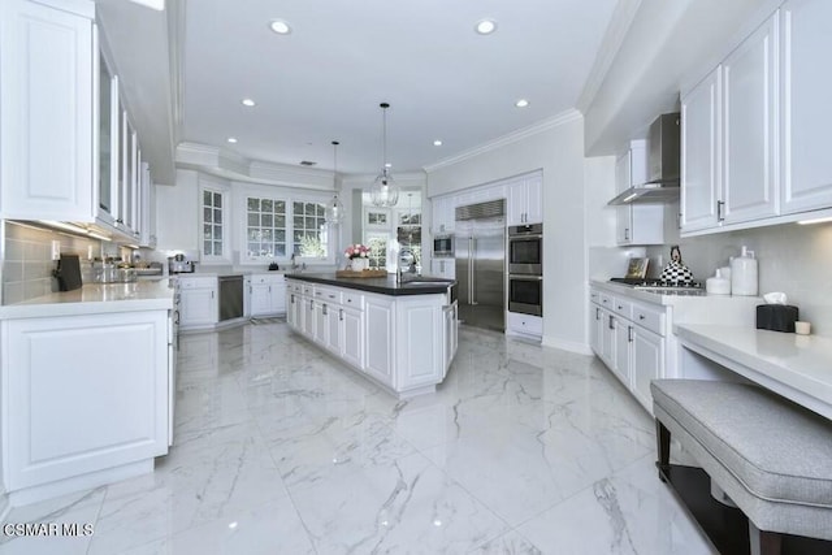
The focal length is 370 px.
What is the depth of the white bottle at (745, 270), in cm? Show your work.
Endpoints: (743, 245), (744, 296)
Actual size ≈ 30.5 cm
Apparent size = sqrt((744 - 743)^2 + (296 - 245)^2) = 51 px
Depth = focal length * actual size / apparent size = 370 * 30.5 / 51 = 221.3 cm
